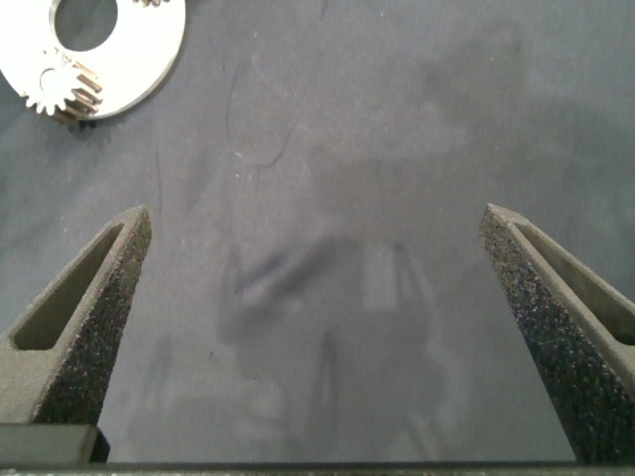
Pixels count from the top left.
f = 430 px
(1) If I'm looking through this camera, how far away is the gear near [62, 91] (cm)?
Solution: 27.7 cm
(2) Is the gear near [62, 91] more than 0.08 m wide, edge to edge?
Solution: no
